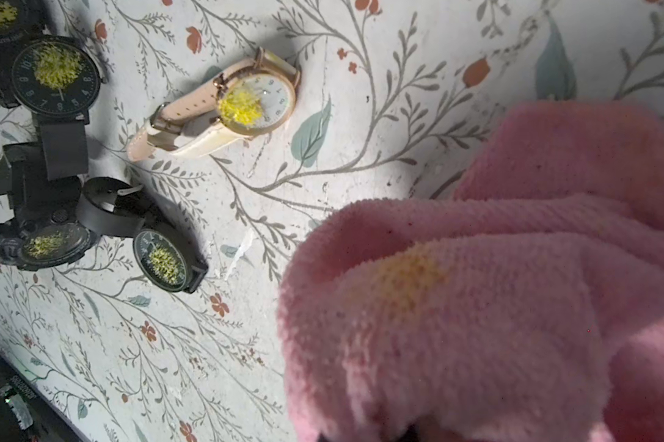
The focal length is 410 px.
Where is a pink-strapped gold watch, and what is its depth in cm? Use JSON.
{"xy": [250, 97], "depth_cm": 16.3}
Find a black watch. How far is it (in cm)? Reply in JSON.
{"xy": [115, 207], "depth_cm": 23.2}
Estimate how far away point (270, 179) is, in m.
0.195
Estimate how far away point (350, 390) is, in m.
0.070
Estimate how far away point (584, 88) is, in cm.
12.2
